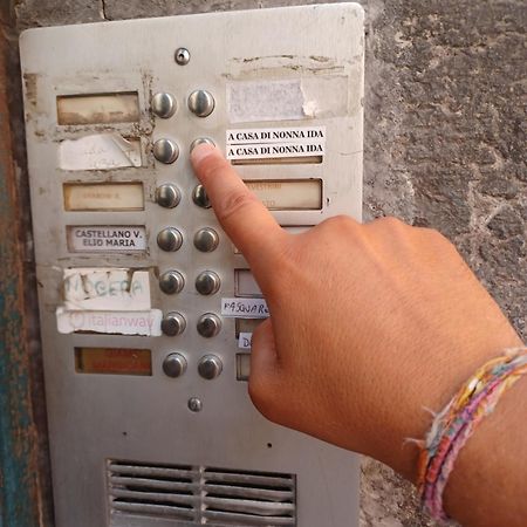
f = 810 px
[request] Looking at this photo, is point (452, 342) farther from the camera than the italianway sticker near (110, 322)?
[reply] No.
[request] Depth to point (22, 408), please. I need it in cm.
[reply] 53.0 centimetres.
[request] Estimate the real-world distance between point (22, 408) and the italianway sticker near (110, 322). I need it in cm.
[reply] 8.9 centimetres.
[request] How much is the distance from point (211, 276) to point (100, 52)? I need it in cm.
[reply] 14.9 centimetres.
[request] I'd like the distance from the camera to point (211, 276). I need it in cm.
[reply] 48.0 centimetres.
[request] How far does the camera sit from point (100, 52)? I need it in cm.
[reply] 48.1 centimetres.
